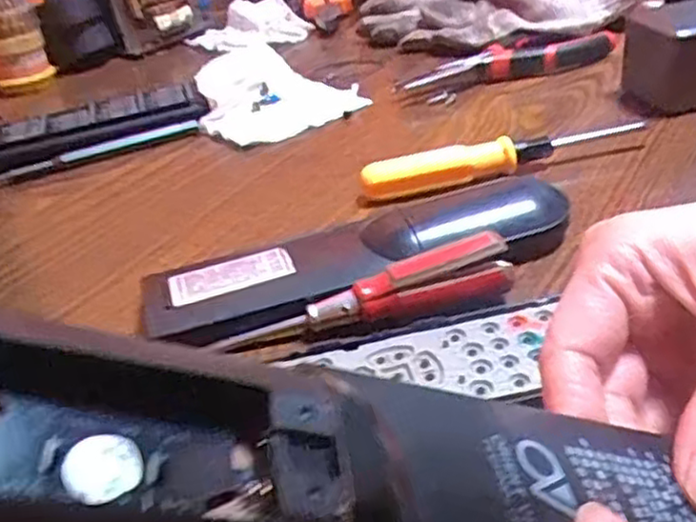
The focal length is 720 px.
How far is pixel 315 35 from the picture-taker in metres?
0.652

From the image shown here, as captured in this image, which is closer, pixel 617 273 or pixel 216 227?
pixel 617 273

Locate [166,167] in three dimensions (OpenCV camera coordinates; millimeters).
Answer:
(-115, -60, 458)

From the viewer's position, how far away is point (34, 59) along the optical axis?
602 millimetres

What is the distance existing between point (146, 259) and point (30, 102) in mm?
296

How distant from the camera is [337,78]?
56.3 centimetres

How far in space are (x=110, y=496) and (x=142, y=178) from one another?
14.46 inches

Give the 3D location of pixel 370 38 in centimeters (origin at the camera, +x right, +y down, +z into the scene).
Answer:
(1.9, -18.6, 60.4)

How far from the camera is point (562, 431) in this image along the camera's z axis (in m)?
0.157

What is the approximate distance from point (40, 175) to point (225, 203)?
0.141 meters

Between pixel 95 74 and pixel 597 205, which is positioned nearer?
pixel 597 205

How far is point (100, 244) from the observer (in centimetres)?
38.7

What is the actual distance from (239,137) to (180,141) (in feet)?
0.131

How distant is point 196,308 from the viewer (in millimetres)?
304

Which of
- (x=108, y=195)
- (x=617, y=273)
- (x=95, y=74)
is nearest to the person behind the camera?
(x=617, y=273)

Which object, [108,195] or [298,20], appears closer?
[108,195]

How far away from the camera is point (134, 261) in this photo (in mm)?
372

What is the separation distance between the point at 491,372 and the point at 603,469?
0.359 feet

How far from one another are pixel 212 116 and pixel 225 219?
137 mm

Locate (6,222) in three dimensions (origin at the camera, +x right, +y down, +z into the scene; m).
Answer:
(-0.199, -0.022, 0.420)

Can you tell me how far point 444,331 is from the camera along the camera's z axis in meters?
0.283

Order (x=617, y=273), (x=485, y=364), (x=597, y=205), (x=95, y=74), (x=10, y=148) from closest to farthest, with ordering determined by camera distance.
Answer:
(x=617, y=273)
(x=485, y=364)
(x=597, y=205)
(x=10, y=148)
(x=95, y=74)

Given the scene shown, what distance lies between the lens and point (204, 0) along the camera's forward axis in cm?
70.1
